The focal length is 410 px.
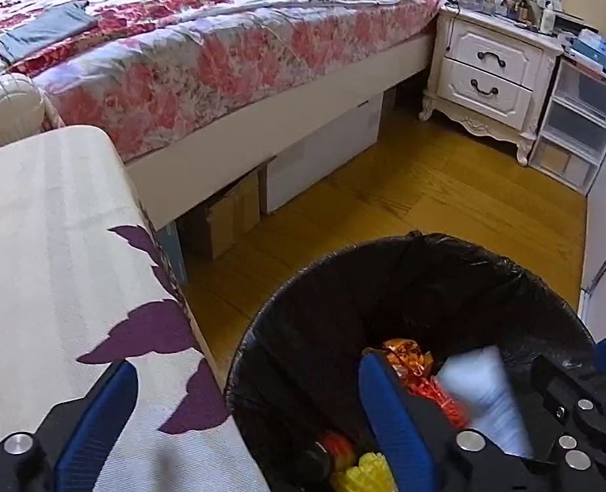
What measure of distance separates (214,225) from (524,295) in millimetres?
769

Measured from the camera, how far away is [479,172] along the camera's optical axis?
1.46 m

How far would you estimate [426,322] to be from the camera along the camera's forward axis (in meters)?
0.33

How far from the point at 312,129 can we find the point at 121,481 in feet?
3.43

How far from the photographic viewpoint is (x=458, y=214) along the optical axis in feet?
4.13

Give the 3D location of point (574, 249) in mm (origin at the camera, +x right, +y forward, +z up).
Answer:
(960, 1183, -2)

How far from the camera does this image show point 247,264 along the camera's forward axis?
1035 mm

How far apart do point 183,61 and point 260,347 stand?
55.1cm

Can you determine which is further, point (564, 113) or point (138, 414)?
point (564, 113)

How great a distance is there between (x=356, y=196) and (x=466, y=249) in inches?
39.14

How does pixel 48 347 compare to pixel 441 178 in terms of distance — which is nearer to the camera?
pixel 48 347

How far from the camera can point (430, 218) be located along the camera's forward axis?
1233mm

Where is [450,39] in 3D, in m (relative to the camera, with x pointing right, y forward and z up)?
(0.630, 1.427, 0.840)

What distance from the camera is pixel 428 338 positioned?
13.33 inches

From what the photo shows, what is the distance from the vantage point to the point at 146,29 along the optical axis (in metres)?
0.56

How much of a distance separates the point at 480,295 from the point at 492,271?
0.079ft

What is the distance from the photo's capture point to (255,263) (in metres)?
1.04

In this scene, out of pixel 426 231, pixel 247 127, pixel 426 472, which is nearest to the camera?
pixel 426 472

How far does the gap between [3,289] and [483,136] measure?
1.89 metres

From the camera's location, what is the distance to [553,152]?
4.802 feet

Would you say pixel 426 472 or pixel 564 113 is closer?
pixel 426 472

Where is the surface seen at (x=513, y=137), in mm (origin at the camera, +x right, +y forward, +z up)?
(912, 1518, 462)

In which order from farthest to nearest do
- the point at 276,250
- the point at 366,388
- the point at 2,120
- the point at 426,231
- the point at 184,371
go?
the point at 426,231 → the point at 276,250 → the point at 2,120 → the point at 184,371 → the point at 366,388
